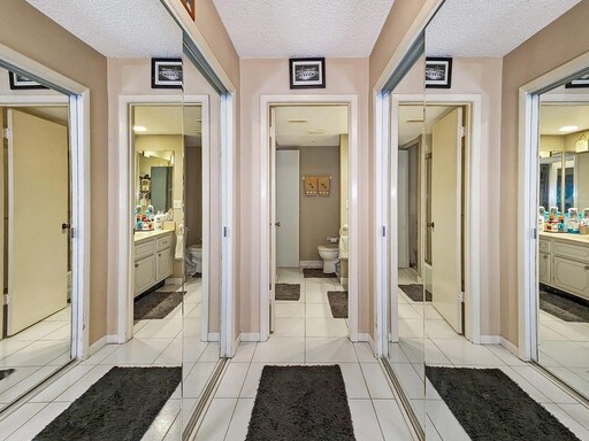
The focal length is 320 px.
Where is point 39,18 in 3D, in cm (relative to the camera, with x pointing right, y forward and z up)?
(-54, 70, 43)

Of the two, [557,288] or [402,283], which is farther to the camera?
[402,283]

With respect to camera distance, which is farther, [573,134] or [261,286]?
[261,286]

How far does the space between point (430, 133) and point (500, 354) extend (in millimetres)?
952

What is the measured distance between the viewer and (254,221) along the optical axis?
9.38 ft

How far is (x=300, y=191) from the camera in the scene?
6.50m

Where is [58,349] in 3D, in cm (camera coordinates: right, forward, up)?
(-57, 81, -31)

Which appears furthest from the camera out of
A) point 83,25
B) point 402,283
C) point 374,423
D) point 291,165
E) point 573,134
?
point 291,165

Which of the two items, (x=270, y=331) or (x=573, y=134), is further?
(x=270, y=331)

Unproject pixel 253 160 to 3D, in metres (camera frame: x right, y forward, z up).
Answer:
(-0.35, 2.84, 0.53)

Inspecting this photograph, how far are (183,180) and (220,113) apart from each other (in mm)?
998

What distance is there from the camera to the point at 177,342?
158 cm

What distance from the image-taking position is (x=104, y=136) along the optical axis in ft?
3.21

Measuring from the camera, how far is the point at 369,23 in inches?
89.9

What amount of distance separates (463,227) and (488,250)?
207mm

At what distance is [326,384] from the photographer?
2.18m

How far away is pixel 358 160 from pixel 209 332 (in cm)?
182

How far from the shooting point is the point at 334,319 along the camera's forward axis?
3.48 metres

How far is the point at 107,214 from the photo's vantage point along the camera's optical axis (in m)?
1.03

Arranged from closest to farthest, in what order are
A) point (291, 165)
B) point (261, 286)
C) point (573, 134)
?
point (573, 134) → point (261, 286) → point (291, 165)

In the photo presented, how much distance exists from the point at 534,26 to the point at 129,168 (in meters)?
1.26

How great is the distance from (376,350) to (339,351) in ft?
1.01

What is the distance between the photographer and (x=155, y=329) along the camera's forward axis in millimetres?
1399
